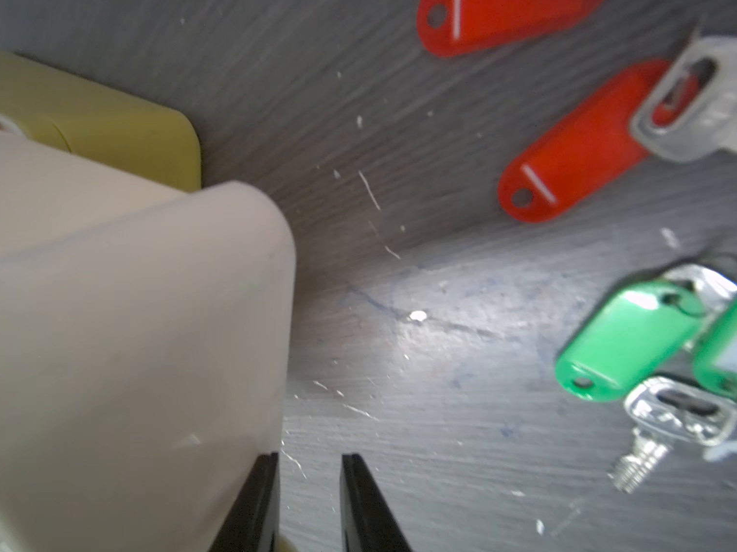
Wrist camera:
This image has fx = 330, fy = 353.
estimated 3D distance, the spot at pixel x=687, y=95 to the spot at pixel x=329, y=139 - 0.104 metres
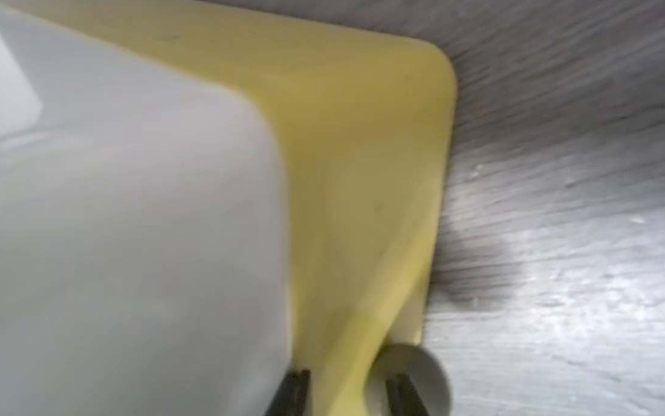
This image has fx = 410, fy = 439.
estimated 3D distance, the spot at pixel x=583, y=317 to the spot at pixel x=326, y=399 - 0.079 metres
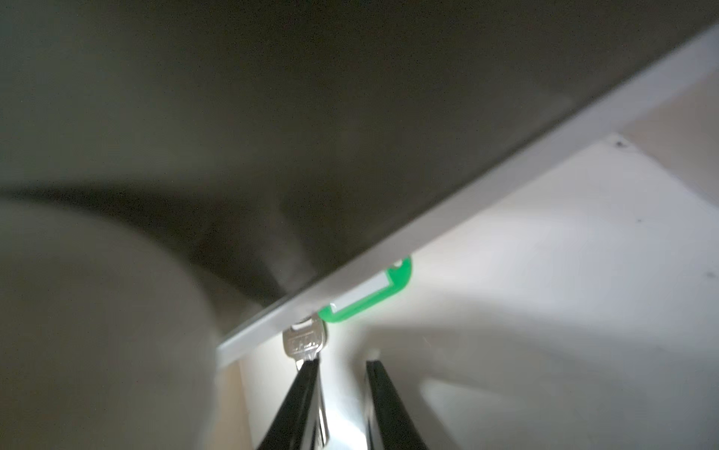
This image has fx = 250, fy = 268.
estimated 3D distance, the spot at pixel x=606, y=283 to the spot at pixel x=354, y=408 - 0.106 metres
